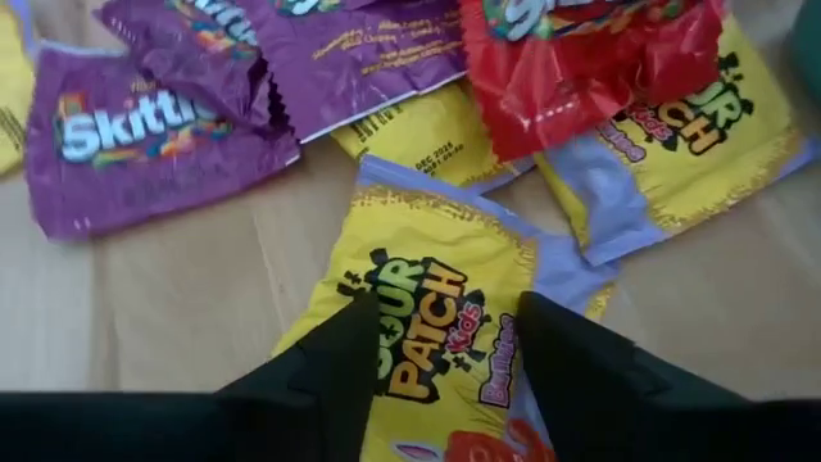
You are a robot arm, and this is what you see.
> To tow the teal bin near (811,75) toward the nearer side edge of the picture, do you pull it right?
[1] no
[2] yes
2
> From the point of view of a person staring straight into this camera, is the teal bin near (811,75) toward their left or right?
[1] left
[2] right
1
